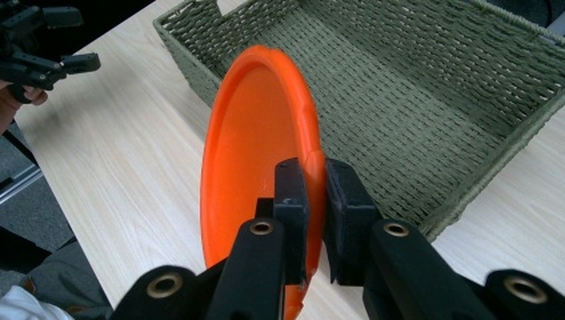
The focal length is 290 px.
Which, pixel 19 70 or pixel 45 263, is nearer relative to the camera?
pixel 19 70

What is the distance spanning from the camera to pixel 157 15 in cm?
54.3

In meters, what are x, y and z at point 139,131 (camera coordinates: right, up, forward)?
(-0.216, 0.043, 0.437)

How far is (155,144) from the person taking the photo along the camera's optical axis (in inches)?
16.64

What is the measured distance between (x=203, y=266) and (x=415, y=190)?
10.46 inches

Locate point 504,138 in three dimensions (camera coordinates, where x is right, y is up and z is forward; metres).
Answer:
(0.272, 0.027, 0.352)

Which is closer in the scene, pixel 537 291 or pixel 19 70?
pixel 537 291

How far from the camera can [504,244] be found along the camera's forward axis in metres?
0.31

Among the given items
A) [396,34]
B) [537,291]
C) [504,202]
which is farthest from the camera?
[396,34]

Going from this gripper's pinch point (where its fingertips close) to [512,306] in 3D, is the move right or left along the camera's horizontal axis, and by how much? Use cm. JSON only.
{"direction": "right", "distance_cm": 3.0}

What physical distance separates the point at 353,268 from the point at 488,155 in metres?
0.35

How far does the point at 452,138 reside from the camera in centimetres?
36.3

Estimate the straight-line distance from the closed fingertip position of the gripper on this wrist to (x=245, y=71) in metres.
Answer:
0.11

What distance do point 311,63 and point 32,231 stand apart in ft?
4.43

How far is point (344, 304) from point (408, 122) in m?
0.24

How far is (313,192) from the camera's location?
8.9 centimetres

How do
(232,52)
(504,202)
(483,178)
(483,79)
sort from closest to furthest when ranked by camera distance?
1. (483,178)
2. (504,202)
3. (483,79)
4. (232,52)

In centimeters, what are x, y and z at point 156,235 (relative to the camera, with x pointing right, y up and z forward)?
(-15.9, -9.5, 36.5)

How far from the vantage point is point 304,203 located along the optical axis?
0.245 feet

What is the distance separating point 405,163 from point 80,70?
431 millimetres

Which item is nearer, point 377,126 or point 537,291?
point 537,291

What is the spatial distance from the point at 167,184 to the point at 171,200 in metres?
0.03

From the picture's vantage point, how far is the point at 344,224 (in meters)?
0.07

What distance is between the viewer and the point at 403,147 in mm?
366

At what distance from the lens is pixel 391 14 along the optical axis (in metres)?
0.39

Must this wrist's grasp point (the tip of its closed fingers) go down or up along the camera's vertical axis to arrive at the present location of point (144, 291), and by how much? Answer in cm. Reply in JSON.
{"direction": "down", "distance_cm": 1.8}

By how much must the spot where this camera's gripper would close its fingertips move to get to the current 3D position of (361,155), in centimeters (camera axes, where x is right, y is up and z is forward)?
(9.3, 1.2, 25.7)
